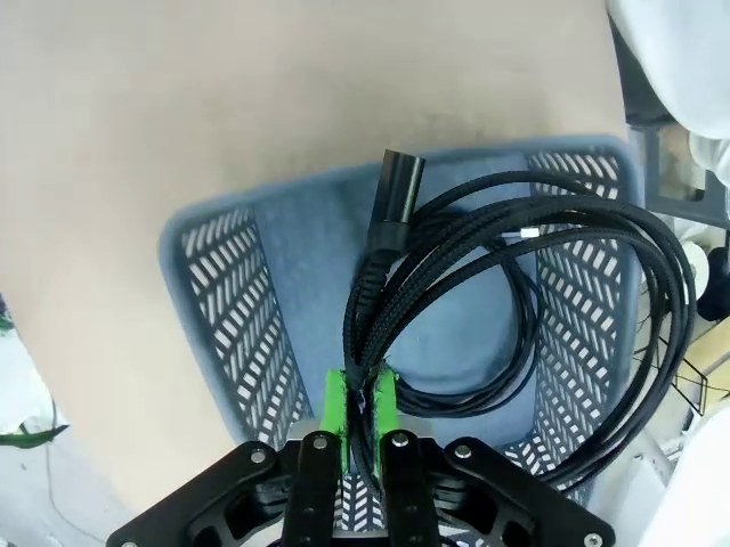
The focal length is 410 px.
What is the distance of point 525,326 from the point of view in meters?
0.315

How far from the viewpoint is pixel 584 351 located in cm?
24.4

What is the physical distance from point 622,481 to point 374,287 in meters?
2.280

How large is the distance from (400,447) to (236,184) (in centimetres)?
23.5

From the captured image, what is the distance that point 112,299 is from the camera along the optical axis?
31.2cm

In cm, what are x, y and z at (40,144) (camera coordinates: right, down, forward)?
(-27.5, -11.8, 25.8)

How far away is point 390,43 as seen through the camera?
24.6 cm

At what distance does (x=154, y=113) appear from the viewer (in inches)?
10.15

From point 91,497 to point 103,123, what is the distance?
7.645ft

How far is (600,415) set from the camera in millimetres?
228

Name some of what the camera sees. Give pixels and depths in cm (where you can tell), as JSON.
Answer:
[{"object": "matching grey-blue basket", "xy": [218, 296], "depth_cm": 20.6}, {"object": "bundled black cord", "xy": [502, 244]}]

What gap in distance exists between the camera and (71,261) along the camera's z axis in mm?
299

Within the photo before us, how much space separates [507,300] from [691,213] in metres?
1.041

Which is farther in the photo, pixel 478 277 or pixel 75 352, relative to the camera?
pixel 75 352

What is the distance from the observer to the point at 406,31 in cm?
24.3

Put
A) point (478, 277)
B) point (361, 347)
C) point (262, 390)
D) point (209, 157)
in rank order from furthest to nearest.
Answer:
1. point (478, 277)
2. point (209, 157)
3. point (262, 390)
4. point (361, 347)

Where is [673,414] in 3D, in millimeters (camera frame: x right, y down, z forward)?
(1460, 623, 1495)

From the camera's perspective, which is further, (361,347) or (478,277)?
(478,277)
